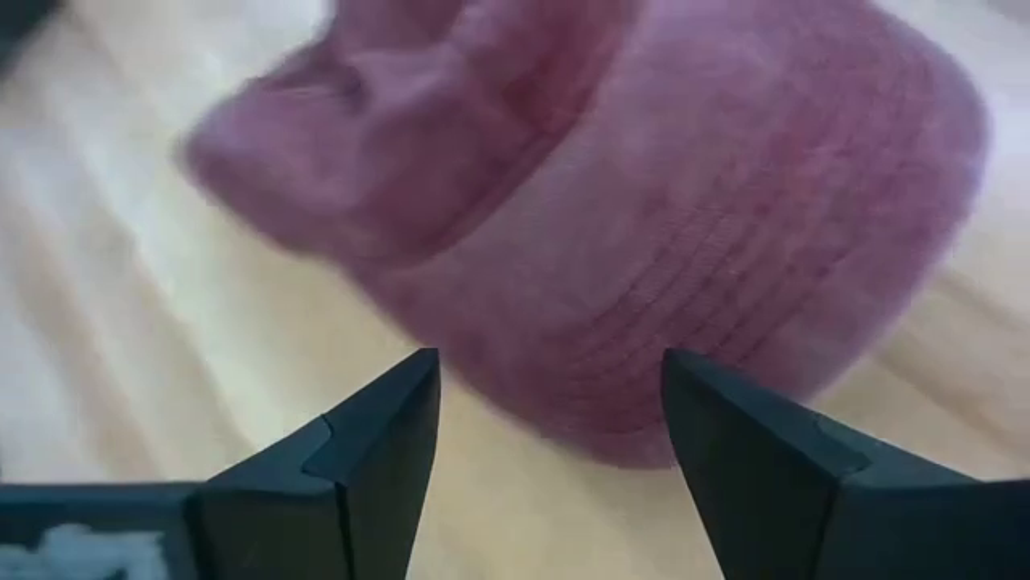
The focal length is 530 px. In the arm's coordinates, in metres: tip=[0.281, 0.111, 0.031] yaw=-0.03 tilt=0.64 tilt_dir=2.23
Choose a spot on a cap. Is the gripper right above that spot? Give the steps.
Cap: pixel (644, 226)
Spot straight below the gripper: (608, 374)
Error right in the image ≈ 0.012 m
Error up in the image ≈ 0.038 m
Image right, in the arm's axes = (cos(yaw), sin(yaw)) = (cos(-0.03), sin(-0.03)) = (1.000, -0.030)
Image up, in the arm's axes = (-sin(yaw), cos(yaw)) = (0.030, 1.000)
Move = error right × image right + error up × image up = 0.012 × (1.000, -0.030) + 0.038 × (0.030, 1.000) = (0.013, 0.038) m
Goal = tip + move = (0.281, 0.111) + (0.013, 0.038) = (0.294, 0.149) m
Length of the move = √(0.013² + 0.038²) = 0.040 m
Lined up (within 0.02 m)? 0.040 ≥ 0.02, so no
